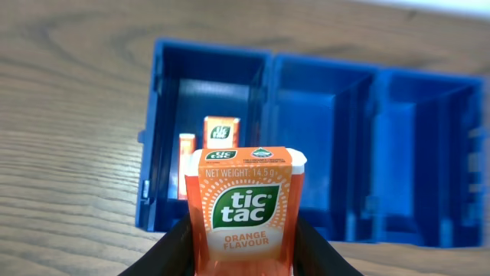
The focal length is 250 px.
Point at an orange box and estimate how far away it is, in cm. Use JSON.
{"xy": [243, 179], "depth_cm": 7.5}
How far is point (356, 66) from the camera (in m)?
0.218
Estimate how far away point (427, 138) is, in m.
0.274
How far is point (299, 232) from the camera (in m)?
0.078
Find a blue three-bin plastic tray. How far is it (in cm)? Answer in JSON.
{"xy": [381, 123], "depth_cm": 21.5}
